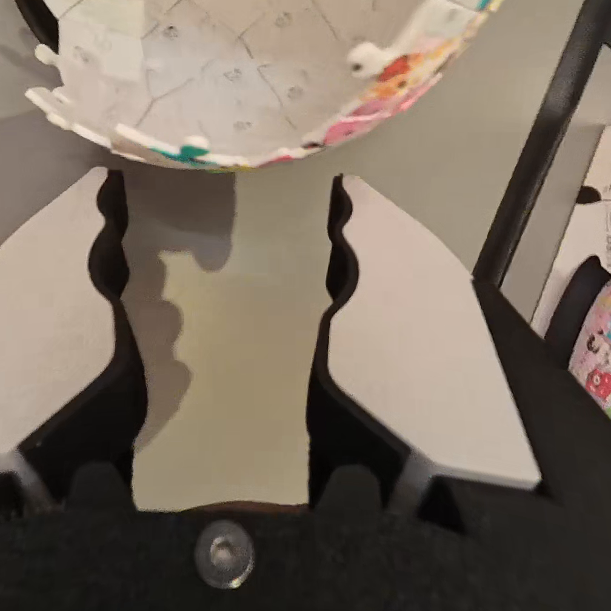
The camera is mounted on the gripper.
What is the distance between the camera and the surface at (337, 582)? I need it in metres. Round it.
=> 0.05 m
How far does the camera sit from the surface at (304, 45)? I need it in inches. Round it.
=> 3 in
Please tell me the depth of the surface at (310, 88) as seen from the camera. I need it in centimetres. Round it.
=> 8 cm
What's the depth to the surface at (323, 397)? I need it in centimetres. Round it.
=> 8 cm
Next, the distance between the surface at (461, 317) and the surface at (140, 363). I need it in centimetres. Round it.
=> 5 cm
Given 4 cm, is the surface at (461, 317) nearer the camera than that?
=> no
